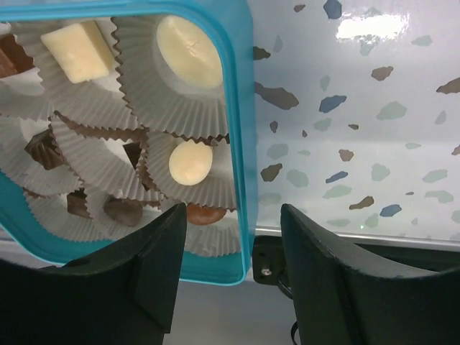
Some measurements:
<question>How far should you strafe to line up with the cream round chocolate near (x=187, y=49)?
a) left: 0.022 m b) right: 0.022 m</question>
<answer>a)</answer>
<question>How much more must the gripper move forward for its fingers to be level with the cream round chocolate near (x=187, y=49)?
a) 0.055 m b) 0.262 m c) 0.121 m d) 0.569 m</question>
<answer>a)</answer>
